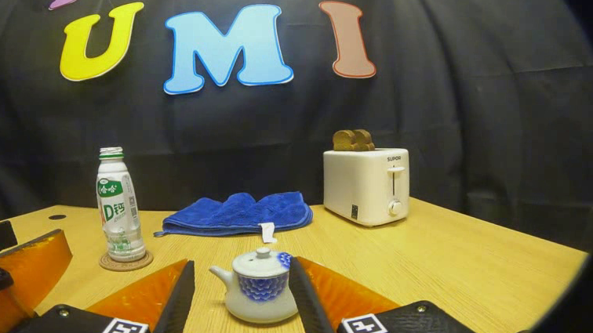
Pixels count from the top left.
What's the camera's distance to the small white teapot at (260, 288) in metres? Round it. Digits only. Answer: 0.18
Depth estimate for the white toaster at (366, 185), please. (Unit: metres) Round it. Digits only. Answer: 0.45
At what distance from the camera does the folded blue towel at (239, 213) appear in metres? Round it. Digits only. Answer: 0.47
